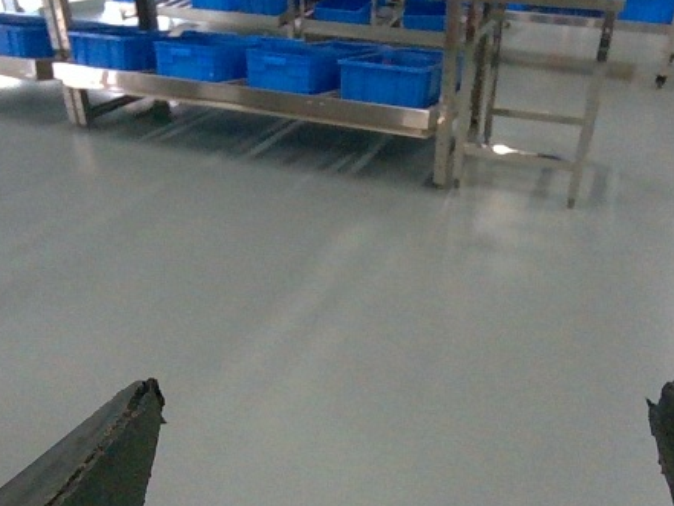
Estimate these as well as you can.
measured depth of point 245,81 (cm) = 268
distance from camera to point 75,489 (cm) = 7
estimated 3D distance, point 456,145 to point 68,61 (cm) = 190
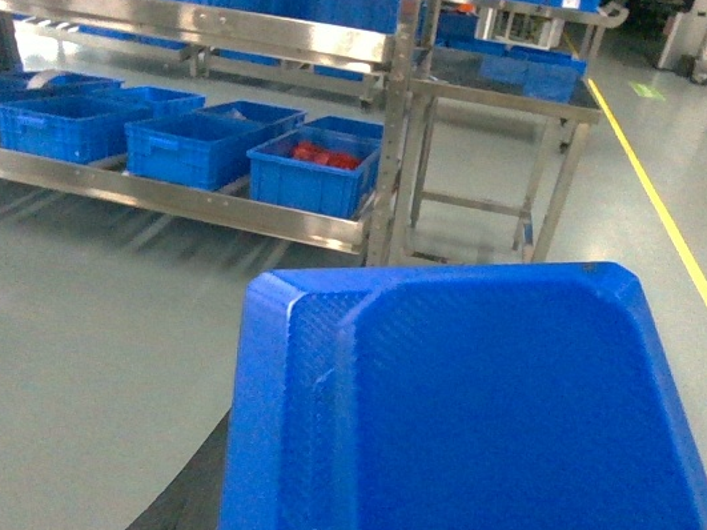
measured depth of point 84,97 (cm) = 213
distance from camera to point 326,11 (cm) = 182
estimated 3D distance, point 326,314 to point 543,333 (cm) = 3
